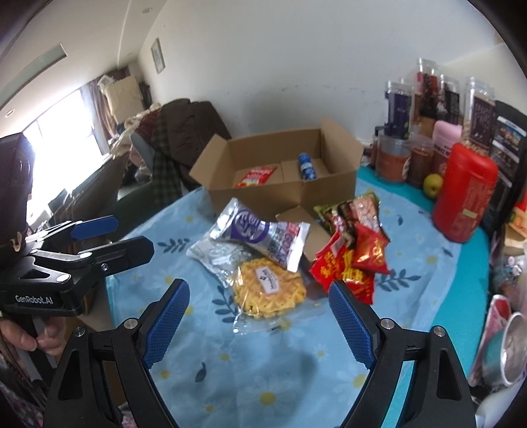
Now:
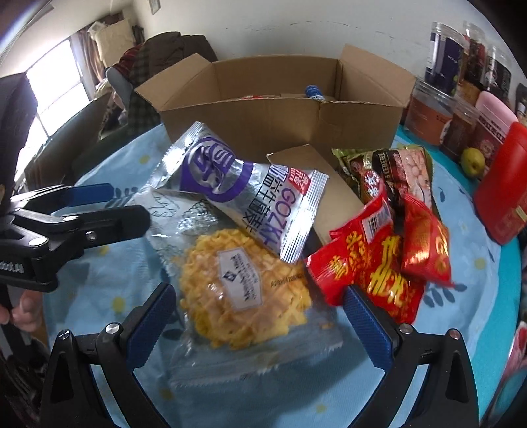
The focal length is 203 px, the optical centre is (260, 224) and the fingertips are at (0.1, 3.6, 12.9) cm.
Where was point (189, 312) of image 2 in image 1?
[241, 301]
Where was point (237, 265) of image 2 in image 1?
[266, 273]
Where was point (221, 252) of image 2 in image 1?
[256, 269]
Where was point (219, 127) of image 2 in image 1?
[245, 200]
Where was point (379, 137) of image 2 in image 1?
[343, 193]
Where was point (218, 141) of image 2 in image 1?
[249, 210]
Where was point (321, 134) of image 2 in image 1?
[307, 198]
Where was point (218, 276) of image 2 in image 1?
[256, 279]
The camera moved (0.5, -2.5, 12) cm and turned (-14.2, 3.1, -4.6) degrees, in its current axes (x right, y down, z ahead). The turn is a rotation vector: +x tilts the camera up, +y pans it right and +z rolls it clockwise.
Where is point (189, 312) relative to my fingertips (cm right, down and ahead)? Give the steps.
Match in image 1: (241, 301)
Lens distortion: significant, but it mostly cancels in the depth
Without the rotation = (241, 301) rotated by (14.2, -3.1, 4.6) degrees = (227, 246)
Disparity in y = 246 - 312 = -66 px
Pixels from centre = 246 - 224 = 22 px
Depth = (focal length * move down - pixels from centre * move ahead) / disparity = (203 * (-2.5) - 22 * 12) / (-66) = (-507.5 - 264) / (-66) = -771.5 / (-66) = 11.7 cm
Right of the camera ≈ -4.6 cm
Down from the camera ≈ 5.7 cm
From the fingertips = (right, down, depth) - fingertips = (-4.6, 5.7, 11.7) - (0.1, 3.6, 12.9) = (-4.7, 2.1, -1.2) cm
Is that point where the fingertips would close? maybe
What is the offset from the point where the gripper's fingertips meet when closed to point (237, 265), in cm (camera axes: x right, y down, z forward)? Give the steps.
Match in image 1: (266, 273)
Lens distortion: small
Without the rotation = (266, 273) rotated by (14.2, -3.1, 4.6) degrees = (253, 222)
Disparity in y = 222 - 265 = -43 px
Pixels from centre = 222 - 224 = -2 px
Depth = (focal length * move down - pixels from centre * move ahead) / disparity = (203 * (-2.5) - (-2) * 12) / (-43) = (-507.5 - (-24)) / (-43) = -483.5 / (-43) = 11.2 cm
Right of the camera = (x - centre x) * depth / focal length = (237 - 260) * 11.2 / 203 = -1.3 cm
Down from the camera = (y - centre y) * depth / focal length = (265 - 224) * 11.2 / 203 = 2.3 cm
From the fingertips = (right, down, depth) - fingertips = (-1.3, 2.3, 11.2) - (0.1, 3.6, 12.9) = (-1.4, -1.3, -1.7) cm
Is that point where the fingertips would close? maybe
